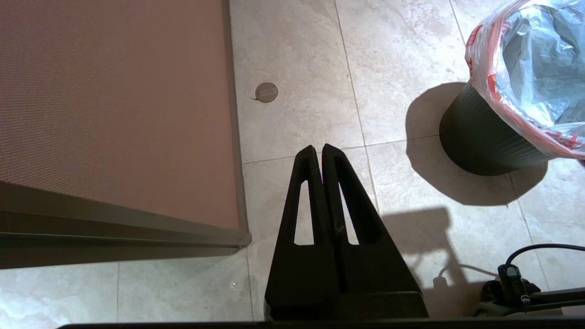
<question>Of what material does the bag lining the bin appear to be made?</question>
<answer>Thin plastic</answer>
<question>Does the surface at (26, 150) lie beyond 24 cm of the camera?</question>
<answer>No</answer>
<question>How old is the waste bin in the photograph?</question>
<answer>The age of the bin cannot be determined from the photograph.</answer>
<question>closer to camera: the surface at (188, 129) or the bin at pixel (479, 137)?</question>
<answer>The surface at (188, 129)</answer>
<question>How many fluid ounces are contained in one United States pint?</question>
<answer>16 fluid ounces</answer>
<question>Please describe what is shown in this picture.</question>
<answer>The picture shows a black two-fingered gripper above a pale tiled floor, with a brownish panel in a frame on the left, a small round object on the floor, and a dark bin with a plastic liner on the right.</answer>
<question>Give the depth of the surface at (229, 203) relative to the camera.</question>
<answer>Roughly 55.7 cm</answer>
